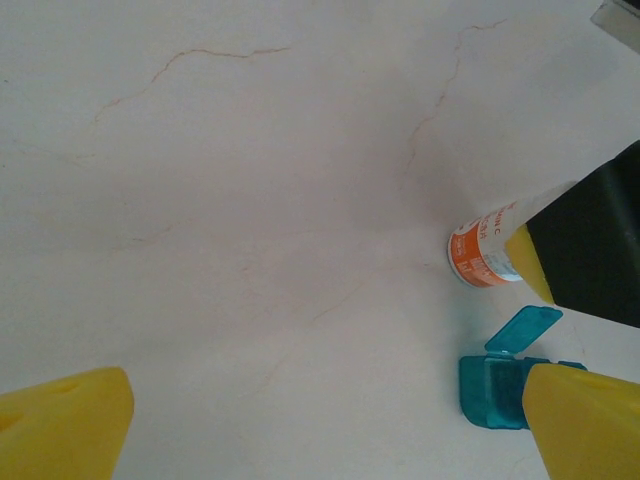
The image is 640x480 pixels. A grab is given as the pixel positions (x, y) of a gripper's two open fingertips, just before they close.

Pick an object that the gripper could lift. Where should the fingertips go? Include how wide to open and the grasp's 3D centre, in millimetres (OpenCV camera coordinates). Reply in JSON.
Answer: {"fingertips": [[442, 370], [532, 383]], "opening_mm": 70, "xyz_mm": [101, 82, 232]}

